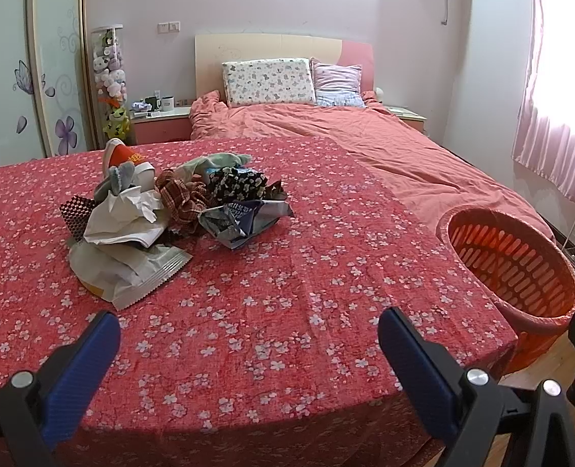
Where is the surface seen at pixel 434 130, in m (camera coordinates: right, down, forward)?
(1.583, -1.076, 2.938)

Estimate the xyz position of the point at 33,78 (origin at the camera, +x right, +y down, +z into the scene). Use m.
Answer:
(-1.304, -0.823, 1.075)

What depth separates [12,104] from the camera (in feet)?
3.09

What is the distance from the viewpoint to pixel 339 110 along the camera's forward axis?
6.804ft

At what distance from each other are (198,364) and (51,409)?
16.4 centimetres

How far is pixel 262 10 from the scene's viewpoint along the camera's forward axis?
6.363 ft

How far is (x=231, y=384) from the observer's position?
0.645ft

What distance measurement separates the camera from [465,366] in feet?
0.72

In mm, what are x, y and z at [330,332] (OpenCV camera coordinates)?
(36, 80, 244)

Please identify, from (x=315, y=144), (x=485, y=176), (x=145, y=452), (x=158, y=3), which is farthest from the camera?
(x=158, y=3)

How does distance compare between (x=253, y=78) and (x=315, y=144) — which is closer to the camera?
(x=315, y=144)

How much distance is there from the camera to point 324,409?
7.38 inches

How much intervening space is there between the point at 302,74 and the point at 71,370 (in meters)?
2.38

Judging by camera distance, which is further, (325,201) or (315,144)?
(315,144)

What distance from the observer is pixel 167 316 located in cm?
24.0

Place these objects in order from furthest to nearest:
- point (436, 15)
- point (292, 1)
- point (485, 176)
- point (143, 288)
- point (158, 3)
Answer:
point (436, 15), point (292, 1), point (158, 3), point (485, 176), point (143, 288)

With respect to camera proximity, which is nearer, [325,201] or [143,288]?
[143,288]

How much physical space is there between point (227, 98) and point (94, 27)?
1.23 metres

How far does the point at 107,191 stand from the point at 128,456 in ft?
0.84

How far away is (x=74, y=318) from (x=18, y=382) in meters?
0.21

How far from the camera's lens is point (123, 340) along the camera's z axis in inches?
8.34

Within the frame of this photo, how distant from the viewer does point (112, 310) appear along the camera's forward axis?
0.771 ft

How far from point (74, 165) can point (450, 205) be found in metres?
1.11
